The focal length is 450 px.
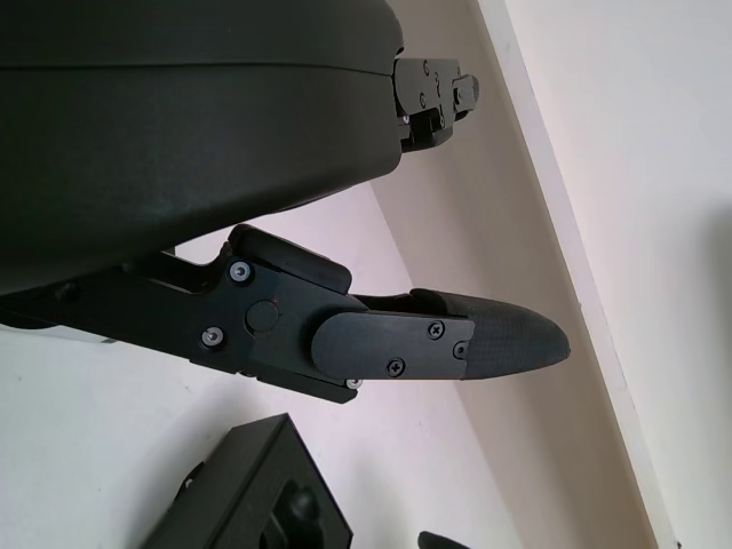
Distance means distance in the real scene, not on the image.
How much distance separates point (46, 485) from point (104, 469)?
0.018 meters

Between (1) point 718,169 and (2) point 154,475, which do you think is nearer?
(2) point 154,475

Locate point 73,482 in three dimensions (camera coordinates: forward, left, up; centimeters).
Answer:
(13.9, 9.1, -6.5)

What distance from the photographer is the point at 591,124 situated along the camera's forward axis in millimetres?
392

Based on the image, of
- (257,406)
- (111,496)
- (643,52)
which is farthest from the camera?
(643,52)

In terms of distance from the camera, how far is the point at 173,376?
18.4 centimetres

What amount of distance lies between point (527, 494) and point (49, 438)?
0.591 meters

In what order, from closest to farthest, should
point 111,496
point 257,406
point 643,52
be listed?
1. point 111,496
2. point 257,406
3. point 643,52

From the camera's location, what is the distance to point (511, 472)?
0.570 m

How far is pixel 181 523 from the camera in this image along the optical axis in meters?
0.152

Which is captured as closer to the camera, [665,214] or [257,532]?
[257,532]

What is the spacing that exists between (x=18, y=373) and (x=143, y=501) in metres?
0.061

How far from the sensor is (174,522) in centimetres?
15.4

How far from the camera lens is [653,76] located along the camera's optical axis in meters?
0.371

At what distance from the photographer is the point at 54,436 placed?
0.451ft

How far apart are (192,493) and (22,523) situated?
5.3cm

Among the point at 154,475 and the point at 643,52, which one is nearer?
the point at 154,475

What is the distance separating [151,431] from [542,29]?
40.3 centimetres

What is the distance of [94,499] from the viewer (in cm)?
14.3

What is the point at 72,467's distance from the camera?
0.458ft

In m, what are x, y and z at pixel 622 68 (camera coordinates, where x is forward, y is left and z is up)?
(0.372, -0.216, 0.171)

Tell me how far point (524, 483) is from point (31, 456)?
0.578m

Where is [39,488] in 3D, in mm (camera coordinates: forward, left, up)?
(130, 95, -63)
